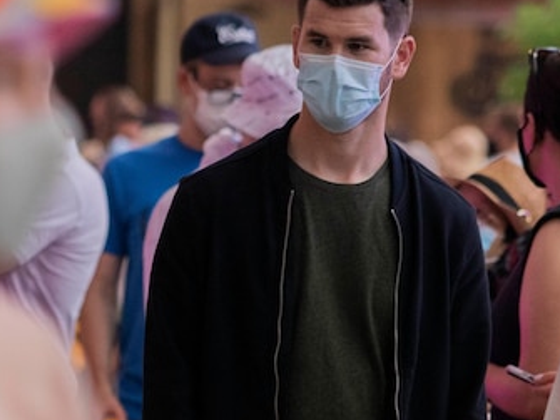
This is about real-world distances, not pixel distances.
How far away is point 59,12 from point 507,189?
335 inches

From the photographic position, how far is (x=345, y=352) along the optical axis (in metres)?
7.94

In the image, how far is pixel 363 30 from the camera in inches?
326

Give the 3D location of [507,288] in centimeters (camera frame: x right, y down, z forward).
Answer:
(53, 18, 985)

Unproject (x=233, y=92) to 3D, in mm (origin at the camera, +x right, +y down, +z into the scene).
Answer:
(-147, -368, 13222)

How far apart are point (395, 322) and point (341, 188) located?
1.02 ft

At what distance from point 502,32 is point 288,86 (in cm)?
4262

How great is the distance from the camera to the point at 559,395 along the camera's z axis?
7.92 meters

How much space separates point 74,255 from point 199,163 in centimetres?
198

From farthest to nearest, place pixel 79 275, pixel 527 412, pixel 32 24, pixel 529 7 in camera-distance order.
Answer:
1. pixel 529 7
2. pixel 79 275
3. pixel 527 412
4. pixel 32 24

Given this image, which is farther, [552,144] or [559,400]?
[552,144]

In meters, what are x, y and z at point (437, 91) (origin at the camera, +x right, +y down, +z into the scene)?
(2.17, -1.64, 58.18)

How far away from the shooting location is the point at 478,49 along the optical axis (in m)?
57.8

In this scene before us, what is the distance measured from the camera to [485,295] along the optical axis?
819 centimetres

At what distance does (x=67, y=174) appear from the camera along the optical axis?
1108 cm

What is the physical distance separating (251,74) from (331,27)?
137 inches

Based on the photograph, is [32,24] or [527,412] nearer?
[32,24]

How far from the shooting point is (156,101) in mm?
51915

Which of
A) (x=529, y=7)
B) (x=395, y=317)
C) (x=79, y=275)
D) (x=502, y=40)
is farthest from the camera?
(x=502, y=40)

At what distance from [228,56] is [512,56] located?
43776 millimetres

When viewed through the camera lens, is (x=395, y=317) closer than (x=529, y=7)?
Yes

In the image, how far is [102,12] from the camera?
3.74 meters

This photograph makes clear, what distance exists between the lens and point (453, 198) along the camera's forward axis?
8206 millimetres
